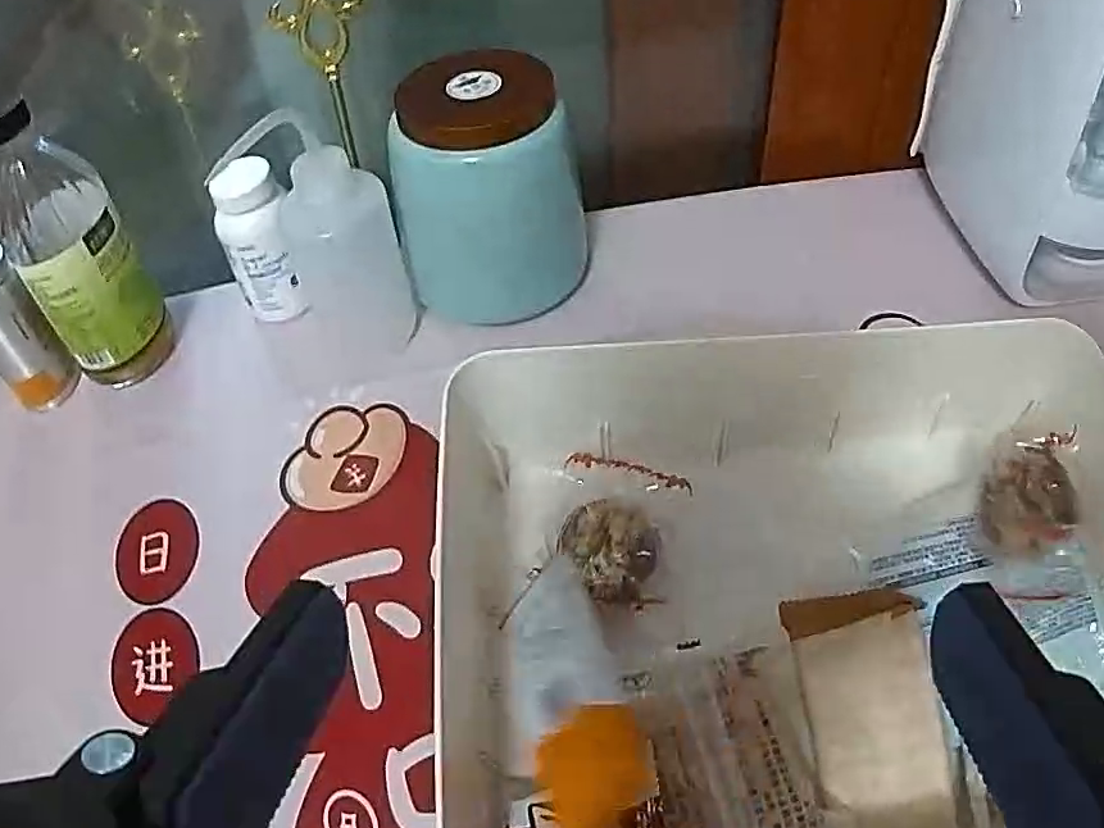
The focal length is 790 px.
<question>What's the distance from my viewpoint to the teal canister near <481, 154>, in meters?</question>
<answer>0.380 m</answer>
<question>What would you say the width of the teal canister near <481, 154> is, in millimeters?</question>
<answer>100 mm</answer>
